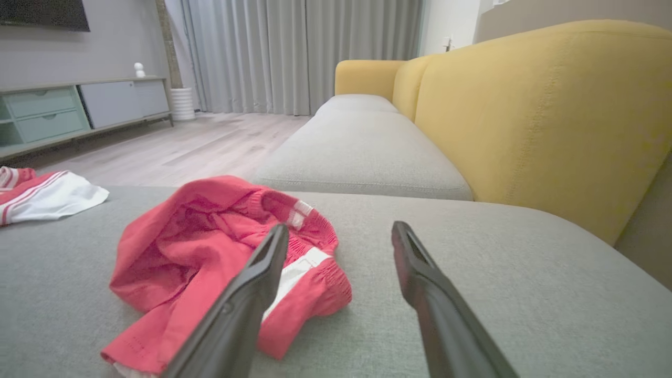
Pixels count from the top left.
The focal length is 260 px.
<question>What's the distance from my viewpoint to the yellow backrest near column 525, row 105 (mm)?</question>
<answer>Looks like 495 millimeters.</answer>
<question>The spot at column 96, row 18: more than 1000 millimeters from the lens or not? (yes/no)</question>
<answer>yes</answer>
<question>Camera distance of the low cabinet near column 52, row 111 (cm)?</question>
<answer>Close to 163.4 centimeters.</answer>
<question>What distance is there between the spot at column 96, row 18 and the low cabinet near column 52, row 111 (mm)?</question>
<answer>My estimate is 1157 millimeters.</answer>
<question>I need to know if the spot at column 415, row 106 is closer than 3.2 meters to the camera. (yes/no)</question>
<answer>yes</answer>
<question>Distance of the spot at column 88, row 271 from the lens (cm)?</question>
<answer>About 25.1 centimeters from the camera.</answer>
